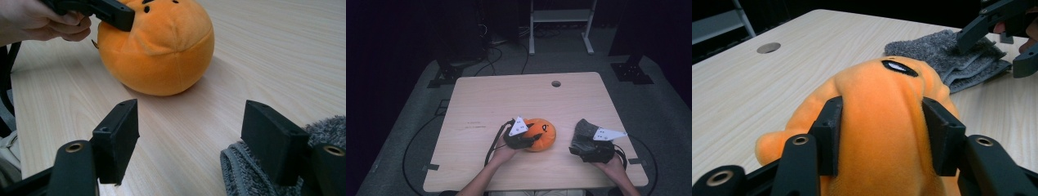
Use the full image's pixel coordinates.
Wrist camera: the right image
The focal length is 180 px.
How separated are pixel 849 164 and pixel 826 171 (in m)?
0.01

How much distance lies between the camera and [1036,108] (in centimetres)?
21.8

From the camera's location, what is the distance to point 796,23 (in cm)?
48.1

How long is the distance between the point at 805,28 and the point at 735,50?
165mm

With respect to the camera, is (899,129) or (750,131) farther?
(750,131)

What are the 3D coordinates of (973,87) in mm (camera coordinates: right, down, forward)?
(155, -15, 251)

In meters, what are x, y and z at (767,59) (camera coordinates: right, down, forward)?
(-0.191, -0.075, 0.345)

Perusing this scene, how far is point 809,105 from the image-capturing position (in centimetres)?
11.6

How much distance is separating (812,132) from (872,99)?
0.03 meters

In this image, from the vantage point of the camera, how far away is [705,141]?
213 millimetres

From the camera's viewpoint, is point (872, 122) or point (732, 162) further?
point (732, 162)

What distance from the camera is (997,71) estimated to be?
261 mm

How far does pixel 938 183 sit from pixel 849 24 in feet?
1.44

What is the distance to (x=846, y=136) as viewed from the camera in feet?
0.28

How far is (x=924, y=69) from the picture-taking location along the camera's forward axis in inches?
4.96

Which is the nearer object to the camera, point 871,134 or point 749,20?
point 871,134

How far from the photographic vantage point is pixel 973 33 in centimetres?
20.1

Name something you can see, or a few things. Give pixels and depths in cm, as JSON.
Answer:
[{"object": "plush", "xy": [884, 101], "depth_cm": 8.9}]
